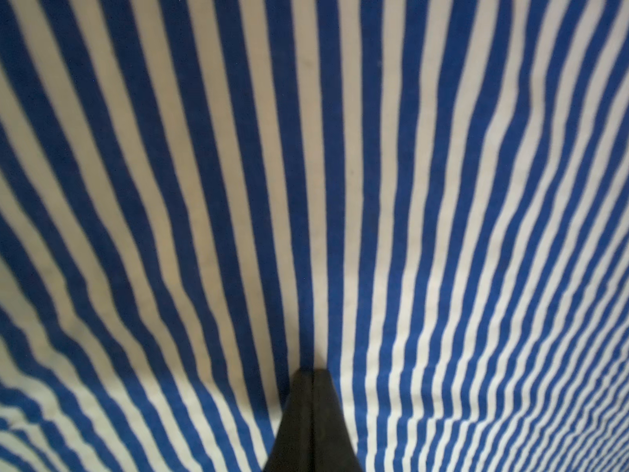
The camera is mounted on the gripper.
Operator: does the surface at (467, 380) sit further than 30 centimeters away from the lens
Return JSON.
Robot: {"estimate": false}
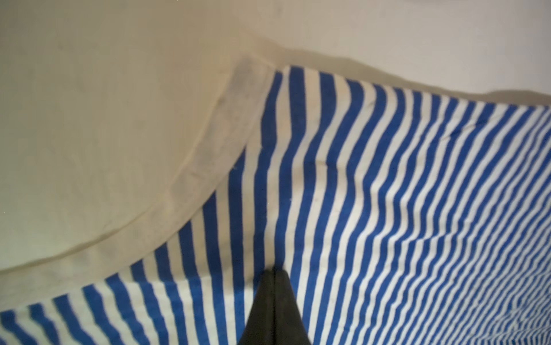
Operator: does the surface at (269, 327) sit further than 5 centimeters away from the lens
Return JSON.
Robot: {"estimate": true}
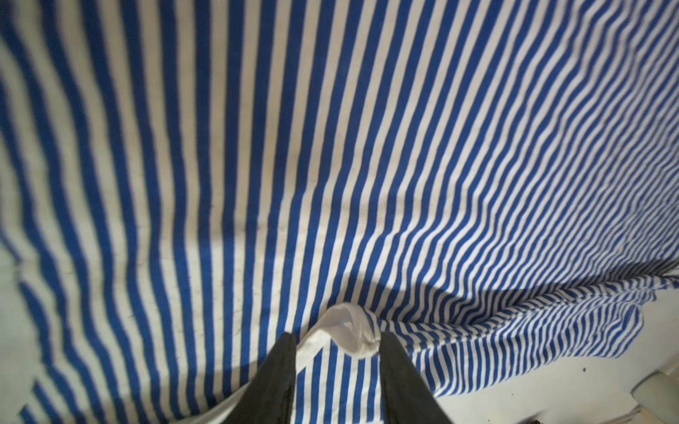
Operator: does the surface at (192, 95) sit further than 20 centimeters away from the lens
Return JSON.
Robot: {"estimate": false}
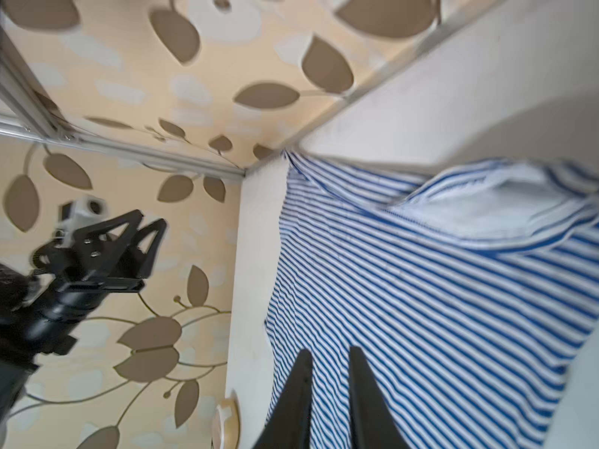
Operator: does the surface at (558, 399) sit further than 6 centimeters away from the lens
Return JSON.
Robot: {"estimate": true}
